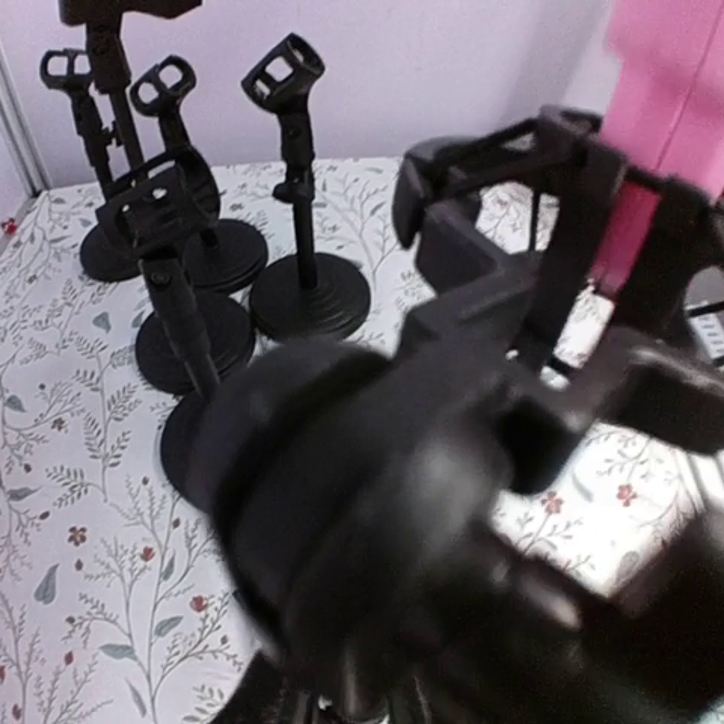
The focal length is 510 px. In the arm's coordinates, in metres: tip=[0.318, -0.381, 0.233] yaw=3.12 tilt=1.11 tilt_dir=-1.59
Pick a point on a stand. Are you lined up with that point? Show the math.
Stand: at (309, 294)
Spot straight below the gripper: (356, 674)
Gap right in the picture ≈ -0.038 m
Gap up in the picture ≈ 0.307 m
Picture right, in the arm's axes = (cos(yaw), sin(yaw)) = (cos(3.12), sin(3.12)) = (-1.000, 0.022)
Picture up, in the arm's axes = (-sin(yaw), cos(yaw)) = (-0.022, -1.000)
Move = gap right × picture right + gap up × picture up = -0.038 × (-1.000, 0.022) + 0.307 × (-0.022, -1.000) = (0.031, -0.308) m
Target = tip + move = (0.318, -0.381) + (0.031, -0.308) = (0.349, -0.689) m
Length of the move = √(0.031² + (-0.308)²) = 0.310 m
Lined up (within 0.02 m)? 0.310 ≥ 0.02, so no
